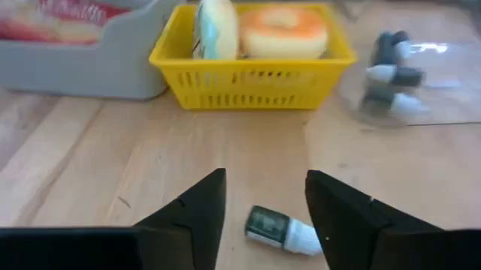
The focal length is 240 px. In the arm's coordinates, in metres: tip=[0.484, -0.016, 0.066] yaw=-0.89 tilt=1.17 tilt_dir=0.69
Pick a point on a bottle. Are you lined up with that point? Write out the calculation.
Bottle: at (283, 228)
Spot straight below the gripper: (261, 222)
Error right in the image: about 0.012 m
Error up in the image: about -0.004 m
Image right, in the arm's axes = (cos(yaw), sin(yaw)) = (cos(-0.89), sin(-0.89)) = (0.629, -0.777)
Image up, in the arm's axes = (-sin(yaw), cos(yaw)) = (0.777, 0.629)
Move = error right * image right + error up * image up = 0.012 * (0.629, -0.777) + (-0.004) * (0.777, 0.629) = (0.004, -0.012) m
New position = tip + move = (0.484, -0.016) + (0.004, -0.012) = (0.488, -0.028) m
Distance to move = sqrt(0.004^2 + (-0.012)^2) = 0.013 m
Lined up (within 0.02 m)? 0.013 < 0.02, so yes
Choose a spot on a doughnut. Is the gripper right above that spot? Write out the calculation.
Doughnut: at (284, 30)
Spot straight below the gripper: (261, 222)
Error right in the image: about 0.025 m
Error up in the image: about 0.136 m
Image right, in the arm's axes = (cos(yaw), sin(yaw)) = (cos(-0.89), sin(-0.89)) = (0.629, -0.777)
Image up, in the arm's axes = (-sin(yaw), cos(yaw)) = (0.777, 0.629)
Move = error right * image right + error up * image up = 0.025 * (0.629, -0.777) + 0.136 * (0.777, 0.629) = (0.121, 0.066) m
New position = tip + move = (0.484, -0.016) + (0.121, 0.066) = (0.605, 0.050) m
Distance to move = sqrt(0.121^2 + 0.066^2) = 0.138 m
Lined up (within 0.02 m)? 0.138 >= 0.02, so no
